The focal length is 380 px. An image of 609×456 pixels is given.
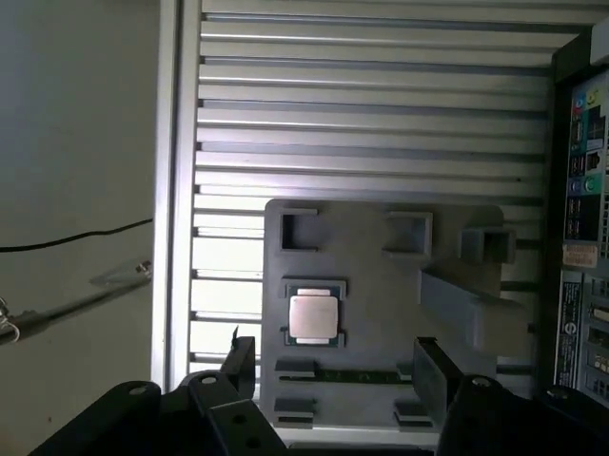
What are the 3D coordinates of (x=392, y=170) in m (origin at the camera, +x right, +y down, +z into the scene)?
(0.080, -0.057, 0.345)

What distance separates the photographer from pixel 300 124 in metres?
0.346

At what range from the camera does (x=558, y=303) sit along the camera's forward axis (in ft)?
1.080

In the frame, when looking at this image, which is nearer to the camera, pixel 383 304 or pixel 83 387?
pixel 383 304

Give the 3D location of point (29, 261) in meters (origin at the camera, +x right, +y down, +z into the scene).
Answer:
(-0.894, 0.095, 1.207)

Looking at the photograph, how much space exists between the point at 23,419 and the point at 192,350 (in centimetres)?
130.9

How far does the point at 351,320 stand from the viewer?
0.344m

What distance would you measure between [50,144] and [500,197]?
52.50 inches

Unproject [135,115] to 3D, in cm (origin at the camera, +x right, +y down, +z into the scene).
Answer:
(-53.8, -37.2, 118.4)

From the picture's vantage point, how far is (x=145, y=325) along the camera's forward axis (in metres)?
1.196

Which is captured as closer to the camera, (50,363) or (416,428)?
(416,428)

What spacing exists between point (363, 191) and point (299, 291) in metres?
0.108

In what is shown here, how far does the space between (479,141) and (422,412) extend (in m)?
0.250

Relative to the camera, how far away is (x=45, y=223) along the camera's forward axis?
1203 mm

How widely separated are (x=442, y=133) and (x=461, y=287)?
6.30 inches

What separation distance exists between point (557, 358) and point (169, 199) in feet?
1.238

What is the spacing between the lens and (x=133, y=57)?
46.26 inches

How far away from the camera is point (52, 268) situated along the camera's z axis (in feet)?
3.957

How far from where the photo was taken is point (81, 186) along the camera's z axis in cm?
119.7

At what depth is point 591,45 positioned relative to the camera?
285 millimetres

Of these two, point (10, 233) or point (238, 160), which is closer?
point (238, 160)
